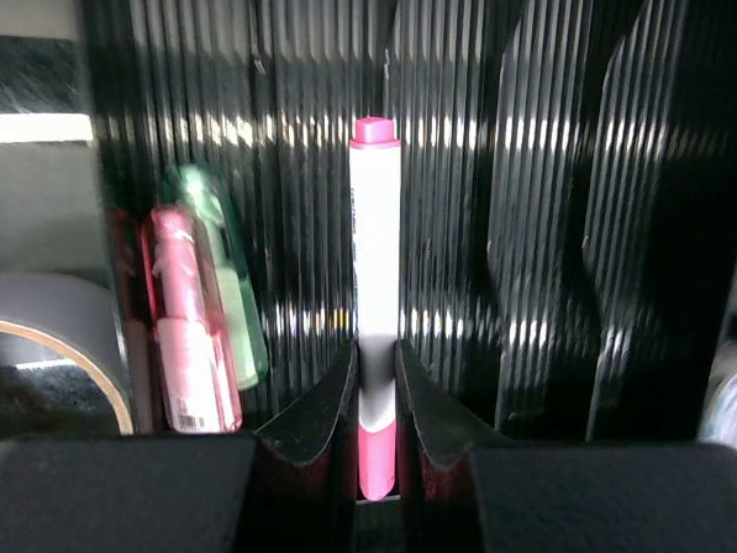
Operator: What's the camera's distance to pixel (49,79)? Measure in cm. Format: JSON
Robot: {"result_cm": 16.0}
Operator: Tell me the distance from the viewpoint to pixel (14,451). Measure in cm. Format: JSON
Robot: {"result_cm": 3.5}
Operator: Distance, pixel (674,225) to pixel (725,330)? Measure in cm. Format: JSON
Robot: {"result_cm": 4.8}
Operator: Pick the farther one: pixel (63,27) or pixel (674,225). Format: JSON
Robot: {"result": "pixel (674,225)"}
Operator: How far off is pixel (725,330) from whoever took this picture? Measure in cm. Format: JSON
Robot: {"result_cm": 18.1}
